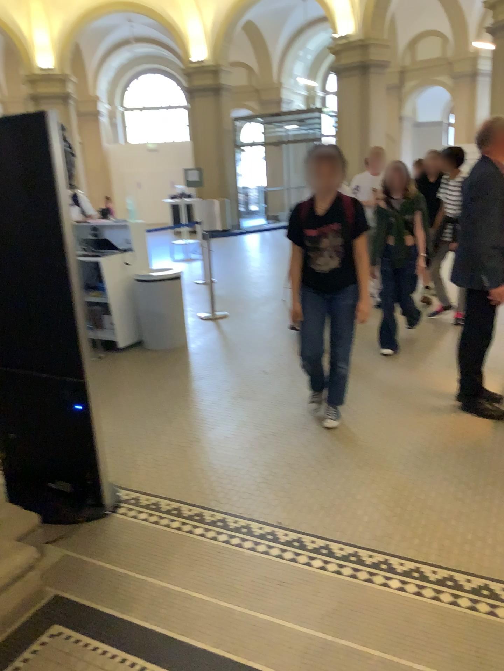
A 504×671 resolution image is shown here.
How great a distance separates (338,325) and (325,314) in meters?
0.10

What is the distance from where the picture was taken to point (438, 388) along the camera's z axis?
399 centimetres

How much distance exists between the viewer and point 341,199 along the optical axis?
3137 mm

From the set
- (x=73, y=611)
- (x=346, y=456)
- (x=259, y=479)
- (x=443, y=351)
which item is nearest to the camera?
(x=73, y=611)

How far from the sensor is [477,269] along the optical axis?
317cm

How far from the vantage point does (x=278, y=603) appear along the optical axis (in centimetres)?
206

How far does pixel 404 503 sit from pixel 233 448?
1.05m

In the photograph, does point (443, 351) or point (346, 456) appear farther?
point (443, 351)

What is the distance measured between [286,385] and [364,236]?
1.28m

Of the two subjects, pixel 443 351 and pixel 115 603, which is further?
pixel 443 351

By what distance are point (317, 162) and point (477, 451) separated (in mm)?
1804

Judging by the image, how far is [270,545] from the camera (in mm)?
2381

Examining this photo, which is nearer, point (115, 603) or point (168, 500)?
point (115, 603)

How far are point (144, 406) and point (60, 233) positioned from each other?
1810 millimetres

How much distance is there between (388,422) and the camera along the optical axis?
11.4ft

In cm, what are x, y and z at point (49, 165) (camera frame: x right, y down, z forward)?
(-85, -70, 232)

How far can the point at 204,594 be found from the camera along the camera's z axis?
211 cm

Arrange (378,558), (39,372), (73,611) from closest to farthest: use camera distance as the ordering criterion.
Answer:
(73,611)
(378,558)
(39,372)

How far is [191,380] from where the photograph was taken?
4367 millimetres

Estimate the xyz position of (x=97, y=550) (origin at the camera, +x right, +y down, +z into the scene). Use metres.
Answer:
(-0.67, 0.94, 2.41)

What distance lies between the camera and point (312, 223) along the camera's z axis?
3.16 meters

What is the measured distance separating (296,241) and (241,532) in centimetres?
164

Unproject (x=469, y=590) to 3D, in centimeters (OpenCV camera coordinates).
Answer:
(80, 95, 206)
